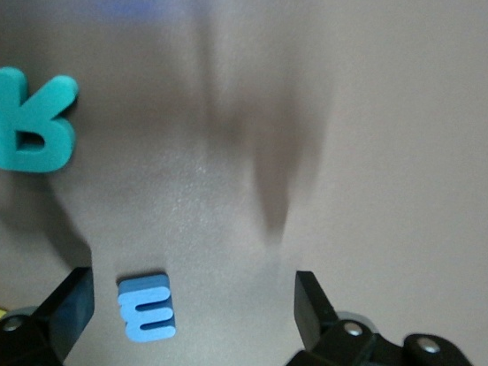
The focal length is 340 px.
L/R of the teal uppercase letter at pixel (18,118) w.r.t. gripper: left
